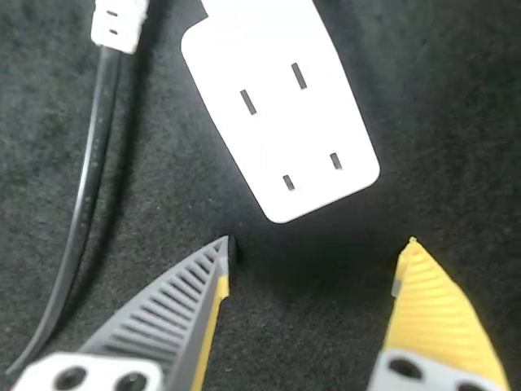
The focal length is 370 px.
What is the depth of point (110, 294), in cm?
12.2
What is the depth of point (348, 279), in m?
0.12
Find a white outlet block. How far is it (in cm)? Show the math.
Position in the image: (281, 113)
Edges: (215, 125), (341, 67)
Apparent size = √((341 − 215)² + (125 − 67)²) = 139 px
Real size ≈ 3.0 cm
Depth = focal length × real size ÷ apparent size = 370 × 3.0 ÷ 139 = 8.0 cm
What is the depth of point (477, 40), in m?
0.09
